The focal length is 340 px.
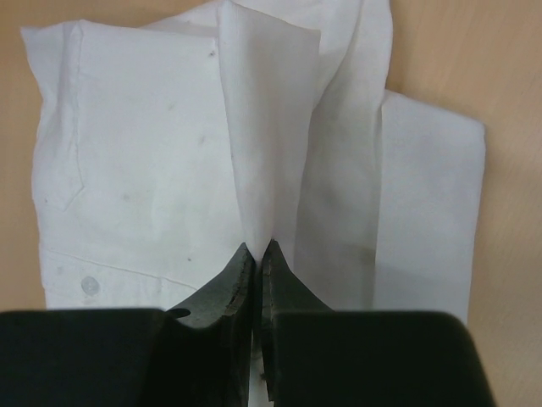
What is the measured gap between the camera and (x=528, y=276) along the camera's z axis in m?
0.136

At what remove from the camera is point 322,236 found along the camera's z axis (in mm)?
170

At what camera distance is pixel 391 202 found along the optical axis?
154 mm

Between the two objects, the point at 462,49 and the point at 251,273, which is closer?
the point at 251,273

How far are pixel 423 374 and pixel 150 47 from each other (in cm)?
21.5

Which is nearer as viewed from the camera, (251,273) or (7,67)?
(251,273)

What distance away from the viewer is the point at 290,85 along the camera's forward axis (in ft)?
0.470

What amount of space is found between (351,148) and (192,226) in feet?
0.324

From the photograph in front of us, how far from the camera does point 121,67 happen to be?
20.0 centimetres

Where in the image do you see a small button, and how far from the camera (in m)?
[89, 286], 0.226 m

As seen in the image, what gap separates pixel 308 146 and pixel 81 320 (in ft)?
0.487

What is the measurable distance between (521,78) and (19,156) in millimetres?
388

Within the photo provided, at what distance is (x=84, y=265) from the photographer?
0.226m

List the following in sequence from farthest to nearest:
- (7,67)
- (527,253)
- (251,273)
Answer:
(7,67) → (527,253) → (251,273)

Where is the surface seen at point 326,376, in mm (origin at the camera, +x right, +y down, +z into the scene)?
(5, 15, 29)

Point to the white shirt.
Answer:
(135, 170)

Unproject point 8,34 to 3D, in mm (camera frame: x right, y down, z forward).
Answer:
(-235, -149, 289)

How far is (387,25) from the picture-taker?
0.496ft

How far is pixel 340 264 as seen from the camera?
0.551 ft
